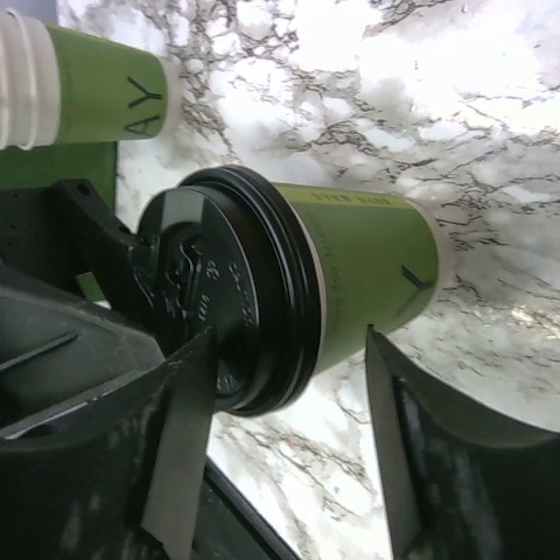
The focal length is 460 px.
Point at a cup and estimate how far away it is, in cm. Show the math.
Location: (51, 84)
Edge pixels: (48, 144), (65, 30)
Span in pixels = √((65 − 48)² + (144 − 30)²) = 115 px
Actual span ≈ 7.6 cm
Distance = focal length × actual span / span in pixels = 460 × 7.6 / 115 = 30.4 cm
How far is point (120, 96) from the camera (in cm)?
32.6
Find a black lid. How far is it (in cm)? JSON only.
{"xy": [232, 273], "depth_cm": 13.6}
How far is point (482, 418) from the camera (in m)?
0.079
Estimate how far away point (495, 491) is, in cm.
5.0
